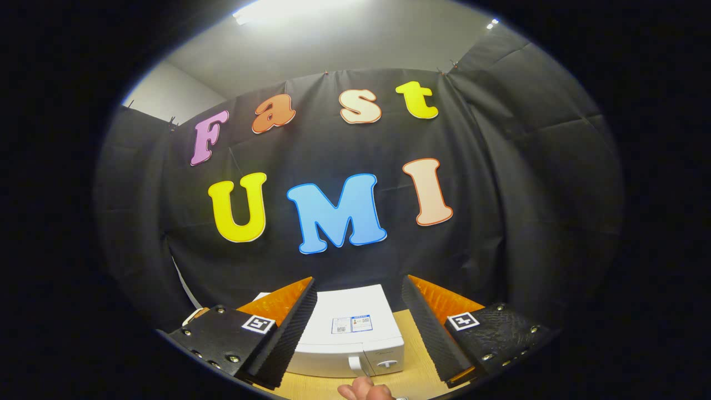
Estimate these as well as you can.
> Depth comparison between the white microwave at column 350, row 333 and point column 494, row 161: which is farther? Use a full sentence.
When the white microwave at column 350, row 333 and point column 494, row 161 are compared by camera distance, the farther is point column 494, row 161.
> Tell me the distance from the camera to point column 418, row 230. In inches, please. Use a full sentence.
The camera sees point column 418, row 230 at a depth of 26.6 inches.
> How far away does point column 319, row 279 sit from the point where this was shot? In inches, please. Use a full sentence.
The camera's distance to point column 319, row 279 comes out to 25.8 inches.
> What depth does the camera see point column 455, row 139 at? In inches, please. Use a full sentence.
The scene depth at point column 455, row 139 is 26.7 inches.
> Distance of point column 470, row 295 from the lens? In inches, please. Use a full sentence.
From the lens, point column 470, row 295 is about 26.3 inches away.
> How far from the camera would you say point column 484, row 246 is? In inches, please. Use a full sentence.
Along the camera's viewing axis, point column 484, row 246 is 25.5 inches out.
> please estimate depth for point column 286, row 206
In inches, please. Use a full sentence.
The estimated depth of point column 286, row 206 from the camera is 25.9 inches.
